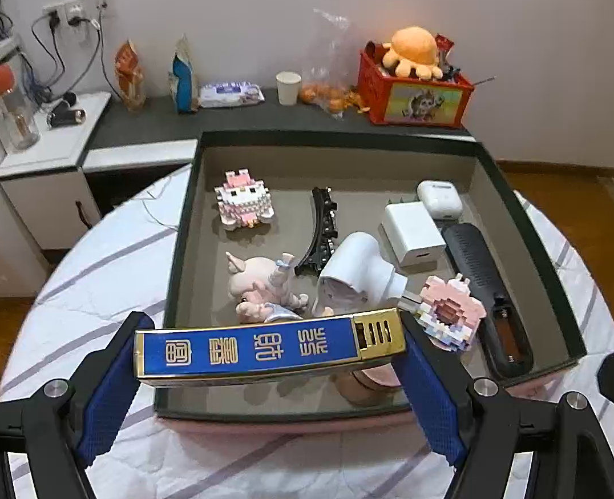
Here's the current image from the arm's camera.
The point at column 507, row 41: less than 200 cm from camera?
yes
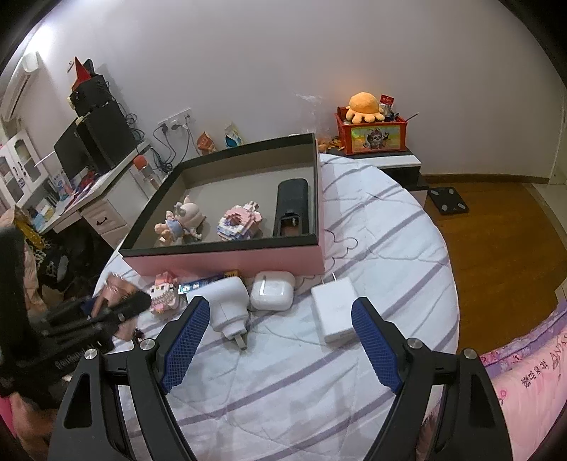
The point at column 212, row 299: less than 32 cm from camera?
yes
